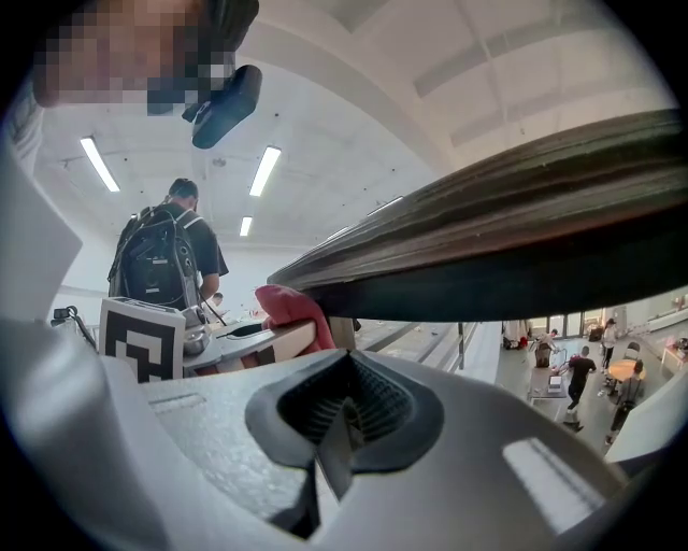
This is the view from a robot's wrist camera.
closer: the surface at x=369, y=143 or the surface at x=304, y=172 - the surface at x=369, y=143
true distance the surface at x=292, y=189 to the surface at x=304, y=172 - 66 centimetres
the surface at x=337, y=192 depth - 404 centimetres
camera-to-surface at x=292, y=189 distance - 360 centimetres
